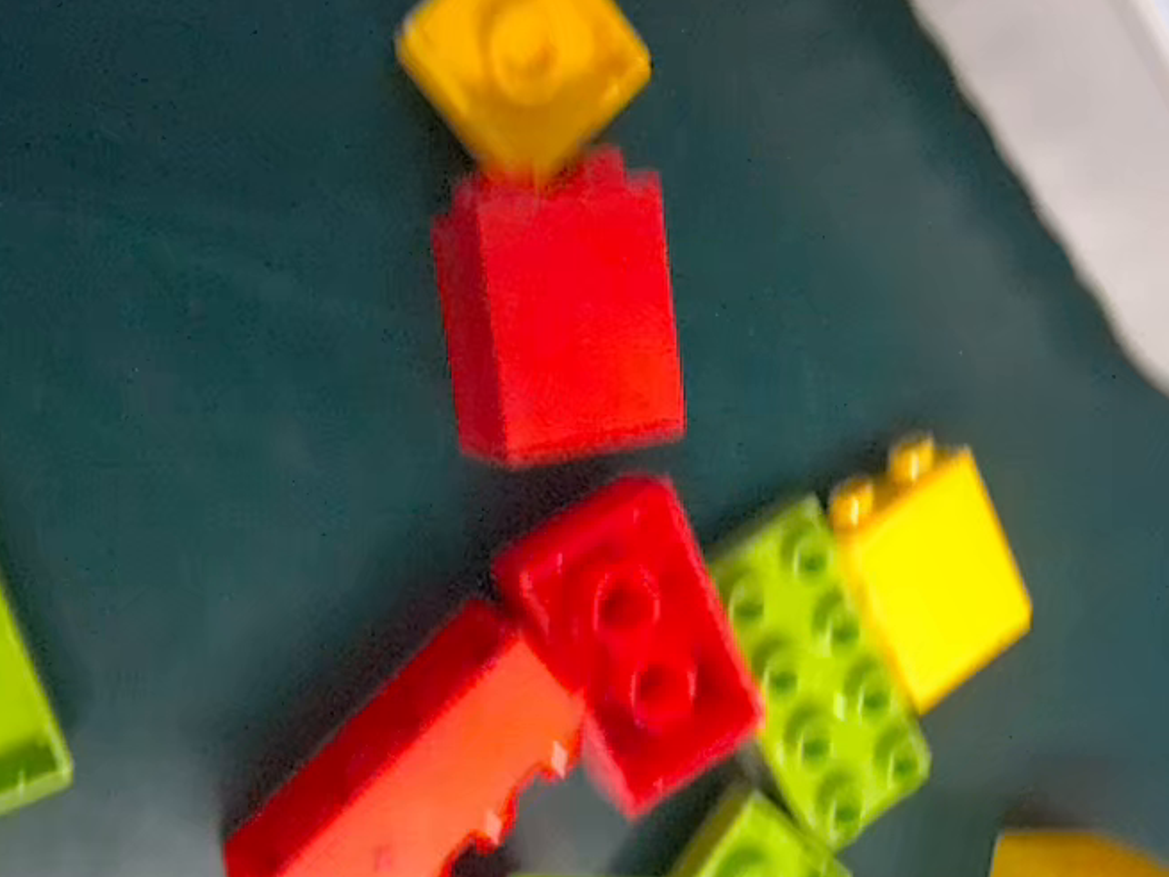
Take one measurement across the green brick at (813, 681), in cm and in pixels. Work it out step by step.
True span: about 6.5 cm
Endpoints: (746, 534), (875, 818)
Span in the image = sqrt((875 - 746)^2 + (818 - 534)^2) = 312 px
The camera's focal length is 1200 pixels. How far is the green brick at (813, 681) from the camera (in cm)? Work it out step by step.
Depth = focal length * true span / span in the image = 1200 * 6.5 / 312 = 25.0 cm
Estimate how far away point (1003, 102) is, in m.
0.228
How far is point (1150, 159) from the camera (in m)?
0.203
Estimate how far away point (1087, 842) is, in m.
0.279
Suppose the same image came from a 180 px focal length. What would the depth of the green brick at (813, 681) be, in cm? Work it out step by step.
Depth = focal length * true span / span in the image = 180 * 6.5 / 312 = 3.8 cm
